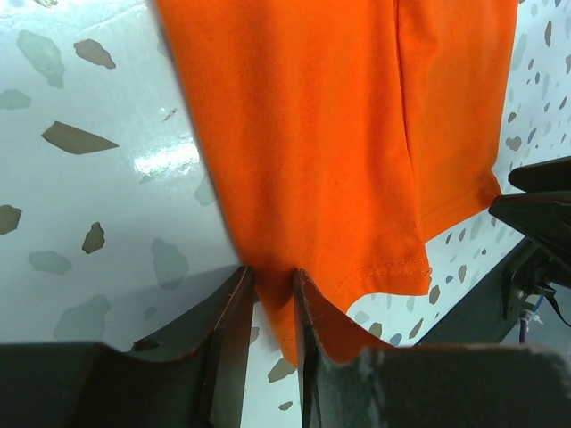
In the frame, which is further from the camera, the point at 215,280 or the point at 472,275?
the point at 472,275

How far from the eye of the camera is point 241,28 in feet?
0.362

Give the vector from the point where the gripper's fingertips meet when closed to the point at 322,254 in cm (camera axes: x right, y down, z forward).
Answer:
(2.3, -0.7, 1.7)

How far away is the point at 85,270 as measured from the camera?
112 mm

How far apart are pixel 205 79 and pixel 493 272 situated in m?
0.332

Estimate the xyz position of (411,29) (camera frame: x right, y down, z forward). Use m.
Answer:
(0.055, -0.085, 0.157)

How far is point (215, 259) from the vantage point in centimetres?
14.1

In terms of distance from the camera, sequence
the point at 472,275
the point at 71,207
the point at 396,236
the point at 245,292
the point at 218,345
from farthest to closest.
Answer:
1. the point at 472,275
2. the point at 396,236
3. the point at 245,292
4. the point at 71,207
5. the point at 218,345

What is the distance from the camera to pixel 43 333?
0.360 feet

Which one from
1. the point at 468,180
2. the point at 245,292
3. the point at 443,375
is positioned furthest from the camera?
the point at 468,180

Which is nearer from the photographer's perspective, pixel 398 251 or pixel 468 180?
pixel 398 251

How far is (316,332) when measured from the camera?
8.1cm

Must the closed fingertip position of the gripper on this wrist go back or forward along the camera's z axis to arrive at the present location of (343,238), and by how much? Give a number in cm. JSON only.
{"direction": "forward", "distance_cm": 2.6}

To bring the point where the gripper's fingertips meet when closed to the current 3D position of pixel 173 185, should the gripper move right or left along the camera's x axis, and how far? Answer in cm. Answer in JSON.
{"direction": "left", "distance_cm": 3.3}

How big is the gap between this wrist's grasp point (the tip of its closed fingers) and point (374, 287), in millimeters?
74

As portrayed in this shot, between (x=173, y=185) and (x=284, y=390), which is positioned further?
(x=284, y=390)

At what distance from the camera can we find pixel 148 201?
11.7cm

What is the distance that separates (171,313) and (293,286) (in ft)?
0.167

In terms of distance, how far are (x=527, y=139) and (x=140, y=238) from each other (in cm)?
32.0

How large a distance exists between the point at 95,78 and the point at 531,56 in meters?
0.292

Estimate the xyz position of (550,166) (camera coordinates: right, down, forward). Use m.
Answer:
(0.166, -0.033, 0.221)

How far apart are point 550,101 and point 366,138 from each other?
0.804 feet

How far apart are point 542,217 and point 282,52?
0.185 m

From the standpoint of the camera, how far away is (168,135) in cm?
11.5

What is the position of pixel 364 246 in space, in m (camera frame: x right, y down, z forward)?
(0.039, 0.016, 0.186)

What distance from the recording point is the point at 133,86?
104 millimetres

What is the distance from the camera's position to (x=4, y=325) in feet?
0.337
